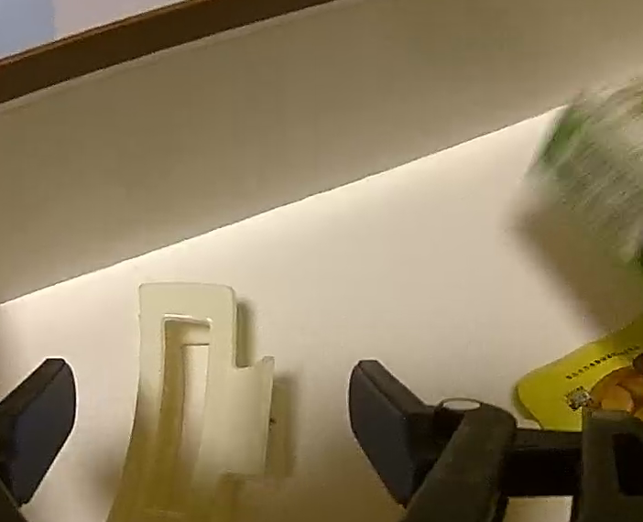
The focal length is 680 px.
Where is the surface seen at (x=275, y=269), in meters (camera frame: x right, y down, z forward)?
(-0.017, 0.003, 0.250)

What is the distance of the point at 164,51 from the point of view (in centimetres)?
15.9

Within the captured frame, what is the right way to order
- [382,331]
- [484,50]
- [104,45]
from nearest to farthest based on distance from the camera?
1. [104,45]
2. [484,50]
3. [382,331]

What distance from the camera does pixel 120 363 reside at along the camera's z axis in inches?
9.06

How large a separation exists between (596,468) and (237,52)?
133mm

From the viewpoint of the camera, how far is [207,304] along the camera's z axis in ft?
0.705

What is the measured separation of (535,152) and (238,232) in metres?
0.131

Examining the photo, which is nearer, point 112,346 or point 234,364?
point 234,364

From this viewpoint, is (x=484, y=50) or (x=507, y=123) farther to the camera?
(x=507, y=123)

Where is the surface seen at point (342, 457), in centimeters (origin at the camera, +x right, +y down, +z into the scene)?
(0.8, 6.6, 22.5)

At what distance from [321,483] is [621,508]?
0.522 ft

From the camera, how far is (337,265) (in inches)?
9.97

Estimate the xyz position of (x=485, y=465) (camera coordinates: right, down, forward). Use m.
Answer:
(0.022, 0.027, 0.086)

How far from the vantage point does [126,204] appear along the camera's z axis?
0.689 feet

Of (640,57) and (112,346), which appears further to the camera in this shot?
(640,57)

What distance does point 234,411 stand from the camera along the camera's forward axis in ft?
0.660

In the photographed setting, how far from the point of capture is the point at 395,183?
0.882 feet

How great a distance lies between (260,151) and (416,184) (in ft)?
0.257

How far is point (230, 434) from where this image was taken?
0.199 meters

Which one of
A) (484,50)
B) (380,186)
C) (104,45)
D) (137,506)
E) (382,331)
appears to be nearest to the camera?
(104,45)

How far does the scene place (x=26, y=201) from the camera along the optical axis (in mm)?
185

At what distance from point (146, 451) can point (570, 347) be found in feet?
0.517

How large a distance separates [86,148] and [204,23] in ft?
0.163
